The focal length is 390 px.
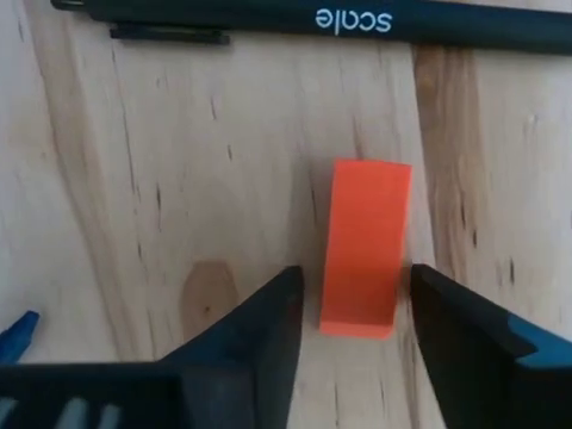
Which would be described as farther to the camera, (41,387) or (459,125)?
(459,125)

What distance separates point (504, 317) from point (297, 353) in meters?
0.047

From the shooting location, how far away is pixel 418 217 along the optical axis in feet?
0.318

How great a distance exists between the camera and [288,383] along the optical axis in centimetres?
8.5

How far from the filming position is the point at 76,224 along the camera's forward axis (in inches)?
4.11

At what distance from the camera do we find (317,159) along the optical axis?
0.318ft

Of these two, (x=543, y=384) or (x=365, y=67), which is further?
(x=365, y=67)

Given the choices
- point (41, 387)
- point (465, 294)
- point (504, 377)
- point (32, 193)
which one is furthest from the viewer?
point (32, 193)

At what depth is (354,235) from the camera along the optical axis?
9.2cm

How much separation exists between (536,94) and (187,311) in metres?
0.106

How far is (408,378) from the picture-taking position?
0.338 ft

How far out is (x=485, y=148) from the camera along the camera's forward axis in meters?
0.093

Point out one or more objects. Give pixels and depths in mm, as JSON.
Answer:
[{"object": "red eraser", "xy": [366, 248], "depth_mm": 92}, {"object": "dark pen", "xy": [342, 20], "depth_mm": 88}]

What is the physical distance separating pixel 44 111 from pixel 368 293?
0.092 metres

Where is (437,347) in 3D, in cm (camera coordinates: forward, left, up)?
(8.3, -3.4, -3.0)

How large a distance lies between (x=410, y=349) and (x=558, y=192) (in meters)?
0.057

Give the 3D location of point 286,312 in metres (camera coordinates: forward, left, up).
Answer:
(0.078, 0.000, -0.020)

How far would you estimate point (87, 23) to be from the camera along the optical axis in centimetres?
9.7
